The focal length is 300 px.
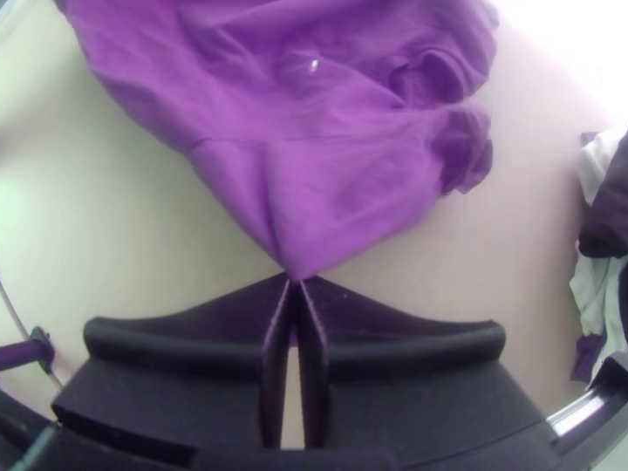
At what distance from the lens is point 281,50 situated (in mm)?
202

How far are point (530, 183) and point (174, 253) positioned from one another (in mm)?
340

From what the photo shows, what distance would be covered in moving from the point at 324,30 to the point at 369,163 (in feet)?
0.455

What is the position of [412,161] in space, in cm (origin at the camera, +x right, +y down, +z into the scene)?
(6.2, -4.5, 17.6)

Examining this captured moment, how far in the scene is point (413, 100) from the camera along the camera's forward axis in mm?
199

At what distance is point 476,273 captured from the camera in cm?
23.4

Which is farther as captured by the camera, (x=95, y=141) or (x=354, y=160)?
(x=95, y=141)

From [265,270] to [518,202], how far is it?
239mm

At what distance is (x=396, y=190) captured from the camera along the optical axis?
0.562 ft

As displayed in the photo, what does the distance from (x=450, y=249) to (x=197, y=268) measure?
21.3 cm

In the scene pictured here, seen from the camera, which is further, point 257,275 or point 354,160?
point 257,275

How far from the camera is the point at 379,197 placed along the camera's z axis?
16.8 cm

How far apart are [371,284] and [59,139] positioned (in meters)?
0.379

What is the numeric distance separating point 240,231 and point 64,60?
0.372 metres

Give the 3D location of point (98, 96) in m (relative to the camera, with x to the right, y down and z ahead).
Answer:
(-0.246, -0.152, 0.249)

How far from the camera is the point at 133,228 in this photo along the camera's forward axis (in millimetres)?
241

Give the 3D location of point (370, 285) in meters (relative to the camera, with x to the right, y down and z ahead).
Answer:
(0.045, 0.041, 0.235)

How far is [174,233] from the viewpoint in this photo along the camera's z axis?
240 mm

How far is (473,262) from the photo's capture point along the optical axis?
23.4 cm

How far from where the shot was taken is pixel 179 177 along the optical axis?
0.242 metres

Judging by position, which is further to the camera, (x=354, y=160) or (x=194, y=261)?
(x=194, y=261)
